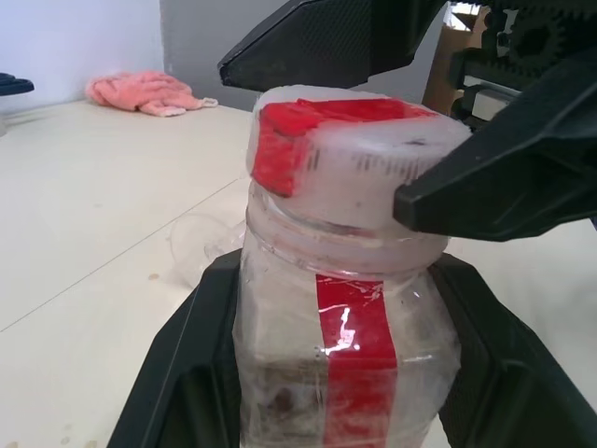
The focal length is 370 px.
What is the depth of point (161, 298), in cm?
24.7
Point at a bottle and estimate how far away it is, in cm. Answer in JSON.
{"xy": [347, 347], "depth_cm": 5.8}
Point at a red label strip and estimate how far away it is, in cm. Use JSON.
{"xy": [353, 319], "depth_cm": 6.1}
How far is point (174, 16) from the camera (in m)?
0.722
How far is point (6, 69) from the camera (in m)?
0.529
